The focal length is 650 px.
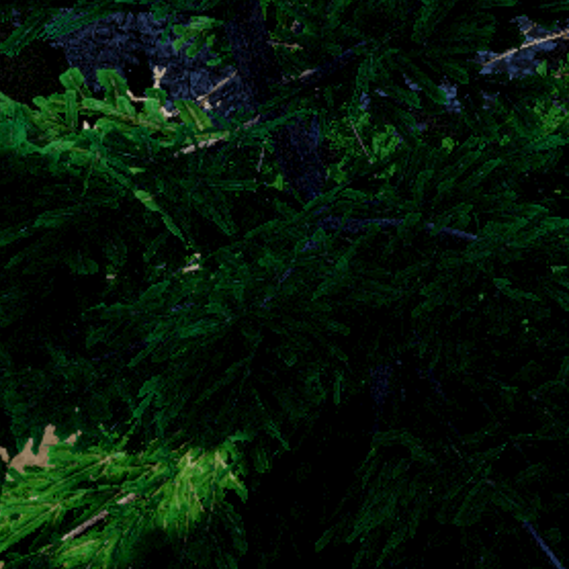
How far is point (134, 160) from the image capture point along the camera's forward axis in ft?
5.79

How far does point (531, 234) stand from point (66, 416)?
1540 mm

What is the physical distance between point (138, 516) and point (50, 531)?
13.4 inches

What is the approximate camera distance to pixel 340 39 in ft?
8.13

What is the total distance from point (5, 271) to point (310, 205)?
86cm

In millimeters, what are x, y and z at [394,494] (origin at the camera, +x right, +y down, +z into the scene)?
(343, 652, 2170)

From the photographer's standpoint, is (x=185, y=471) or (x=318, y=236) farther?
(x=185, y=471)

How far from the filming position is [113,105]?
2676 mm

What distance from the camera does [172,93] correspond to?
16660 millimetres

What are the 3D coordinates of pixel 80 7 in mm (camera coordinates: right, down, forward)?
(-631, -861, 1925)

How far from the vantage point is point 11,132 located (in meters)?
1.30

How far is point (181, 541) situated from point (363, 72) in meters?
1.83

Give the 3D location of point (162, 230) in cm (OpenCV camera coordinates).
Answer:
(-36, -17, 193)

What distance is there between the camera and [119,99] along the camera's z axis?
8.61 feet

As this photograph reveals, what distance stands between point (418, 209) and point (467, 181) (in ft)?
0.58

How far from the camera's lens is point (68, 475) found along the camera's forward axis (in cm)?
272

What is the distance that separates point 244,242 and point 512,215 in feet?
2.53

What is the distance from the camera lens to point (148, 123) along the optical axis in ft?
8.86

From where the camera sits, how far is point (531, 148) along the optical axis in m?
1.90
